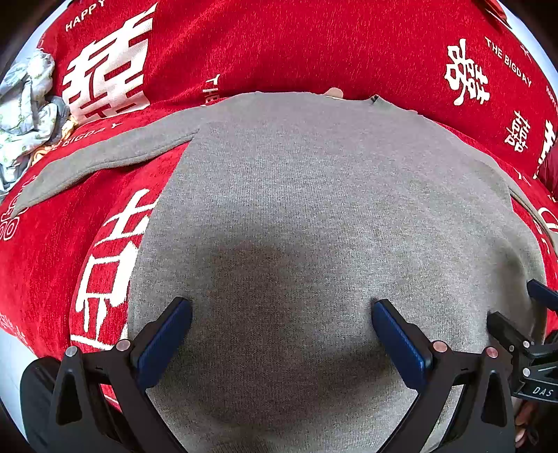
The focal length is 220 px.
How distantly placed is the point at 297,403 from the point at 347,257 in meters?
0.086

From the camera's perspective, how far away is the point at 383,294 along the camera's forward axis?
0.356ft

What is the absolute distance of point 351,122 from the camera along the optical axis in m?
0.232

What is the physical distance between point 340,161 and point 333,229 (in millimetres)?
80

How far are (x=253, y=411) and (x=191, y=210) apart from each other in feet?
0.428

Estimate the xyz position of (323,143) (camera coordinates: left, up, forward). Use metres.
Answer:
(-0.042, 0.094, 0.196)

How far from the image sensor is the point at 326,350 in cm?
9.5

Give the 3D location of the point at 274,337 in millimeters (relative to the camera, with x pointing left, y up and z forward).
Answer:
(3, -49, 99)

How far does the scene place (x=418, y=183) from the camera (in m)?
0.166

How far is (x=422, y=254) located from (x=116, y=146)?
1.214 ft

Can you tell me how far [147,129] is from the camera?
24.3 cm

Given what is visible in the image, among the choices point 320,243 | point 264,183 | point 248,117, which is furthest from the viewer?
point 248,117

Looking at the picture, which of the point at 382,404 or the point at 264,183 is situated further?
the point at 264,183

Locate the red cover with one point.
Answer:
(279, 45)

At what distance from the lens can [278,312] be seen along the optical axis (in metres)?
0.106

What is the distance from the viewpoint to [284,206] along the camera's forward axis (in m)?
0.144

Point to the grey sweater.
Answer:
(314,195)

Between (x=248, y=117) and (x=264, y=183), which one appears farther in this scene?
(x=248, y=117)

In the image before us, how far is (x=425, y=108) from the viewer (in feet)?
1.000
